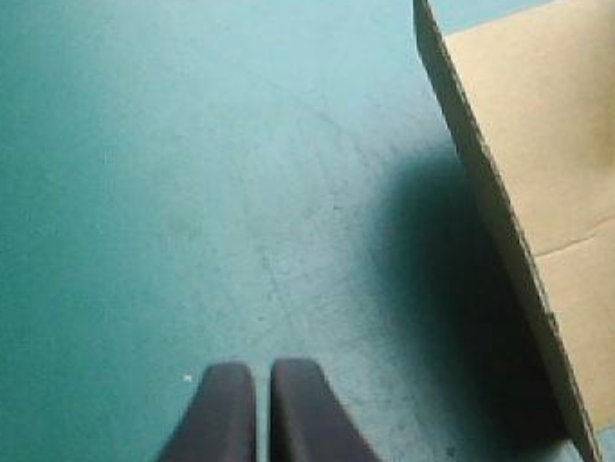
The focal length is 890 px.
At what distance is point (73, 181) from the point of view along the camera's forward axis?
41.0 centimetres

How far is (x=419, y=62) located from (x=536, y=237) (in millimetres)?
108

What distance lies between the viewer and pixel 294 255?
40.1 centimetres

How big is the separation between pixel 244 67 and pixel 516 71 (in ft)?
0.426

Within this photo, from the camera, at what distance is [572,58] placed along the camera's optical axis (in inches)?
15.76

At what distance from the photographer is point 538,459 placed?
1.217 feet

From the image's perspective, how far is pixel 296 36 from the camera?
1.461 ft

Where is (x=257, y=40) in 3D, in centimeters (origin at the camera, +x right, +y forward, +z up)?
(-2.5, 44.4, 9.6)

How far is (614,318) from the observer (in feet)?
1.276

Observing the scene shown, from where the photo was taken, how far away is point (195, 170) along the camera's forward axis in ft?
1.361

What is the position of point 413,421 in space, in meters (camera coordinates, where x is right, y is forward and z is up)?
(0.043, 0.374, -0.078)

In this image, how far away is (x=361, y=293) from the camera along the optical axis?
15.54 inches

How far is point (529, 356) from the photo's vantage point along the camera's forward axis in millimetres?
387

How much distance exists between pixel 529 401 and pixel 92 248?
0.199 metres

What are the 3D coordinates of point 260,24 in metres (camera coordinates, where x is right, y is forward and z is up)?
(-0.024, 0.448, 0.105)

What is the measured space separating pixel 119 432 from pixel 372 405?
0.105 metres

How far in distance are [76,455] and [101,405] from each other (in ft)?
0.072

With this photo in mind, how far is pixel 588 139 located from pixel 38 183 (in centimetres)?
24.9
